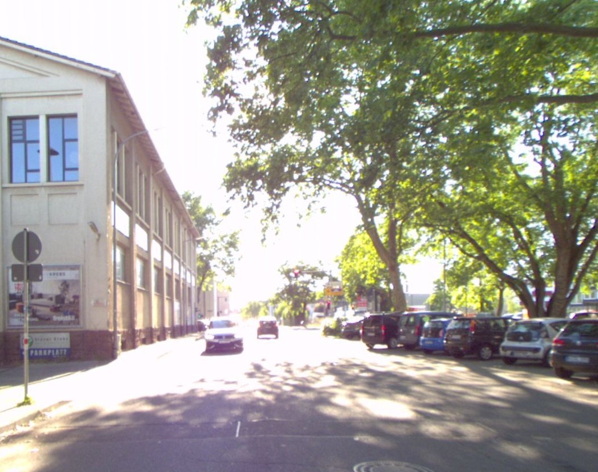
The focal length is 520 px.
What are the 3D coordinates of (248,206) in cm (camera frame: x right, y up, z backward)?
(-295, 148, -2871)

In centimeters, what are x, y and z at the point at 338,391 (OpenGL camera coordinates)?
(90, -380, -1249)

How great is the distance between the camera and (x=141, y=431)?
743 centimetres

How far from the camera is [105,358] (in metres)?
18.8

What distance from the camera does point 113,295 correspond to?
1999cm

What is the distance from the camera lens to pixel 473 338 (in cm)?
1872

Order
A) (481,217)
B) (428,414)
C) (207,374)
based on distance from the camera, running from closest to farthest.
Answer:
(428,414), (207,374), (481,217)

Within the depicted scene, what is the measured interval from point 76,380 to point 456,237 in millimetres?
36178

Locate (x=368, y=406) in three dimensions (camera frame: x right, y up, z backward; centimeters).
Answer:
(137, -348, -1052)

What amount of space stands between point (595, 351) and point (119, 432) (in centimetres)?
1059

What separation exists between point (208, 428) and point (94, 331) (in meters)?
12.9

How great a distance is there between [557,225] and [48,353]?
1305 inches

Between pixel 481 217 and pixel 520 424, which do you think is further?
pixel 481 217

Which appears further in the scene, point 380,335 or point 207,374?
point 380,335

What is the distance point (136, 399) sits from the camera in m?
10.6

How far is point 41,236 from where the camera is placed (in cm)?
1957

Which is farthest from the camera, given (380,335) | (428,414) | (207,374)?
(380,335)

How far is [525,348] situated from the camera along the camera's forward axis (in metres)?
16.4

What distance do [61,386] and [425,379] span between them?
10.5 metres

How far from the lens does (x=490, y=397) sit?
1233 centimetres

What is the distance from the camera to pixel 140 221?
89.6 ft

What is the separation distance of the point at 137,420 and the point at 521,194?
34.8 meters
